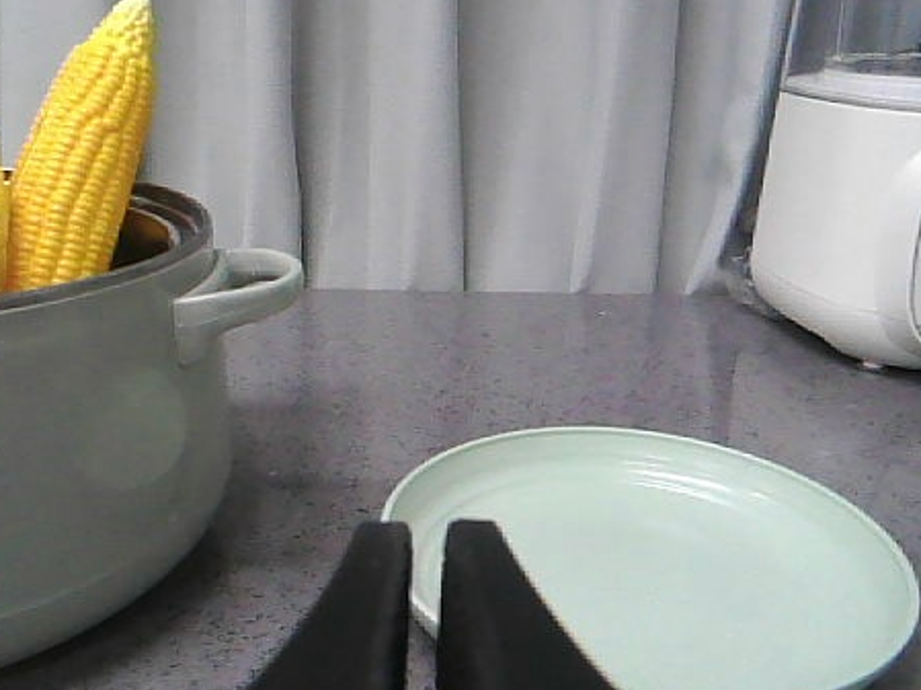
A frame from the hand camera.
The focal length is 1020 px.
Query: Assuming x increases rightward, does the white plate at pixel (729,590) have a larger x-coordinate than the image's centre pixel?
A. no
B. yes
Result: B.
Query: If this photo were placed immediately to the right of another photo, would the white plate at pixel (729,590) be closer to the join than to this photo's outer edge?
A. yes
B. no
Result: B.
